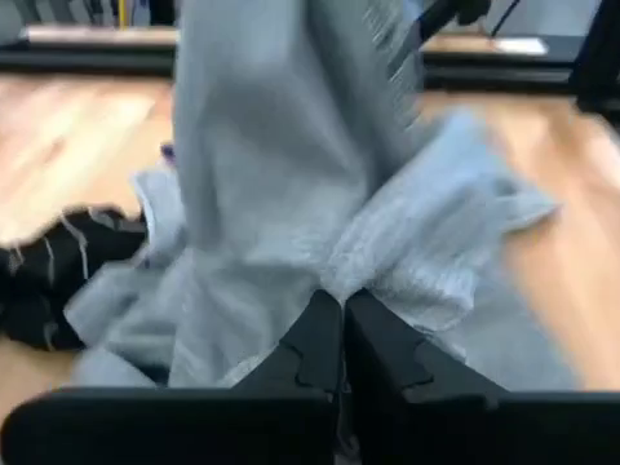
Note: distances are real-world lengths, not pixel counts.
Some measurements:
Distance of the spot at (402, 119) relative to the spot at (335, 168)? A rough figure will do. They're about 1 inch apart.
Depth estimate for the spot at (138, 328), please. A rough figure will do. Close to 8 inches.
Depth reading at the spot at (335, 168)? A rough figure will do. I'd estimate 5 inches.
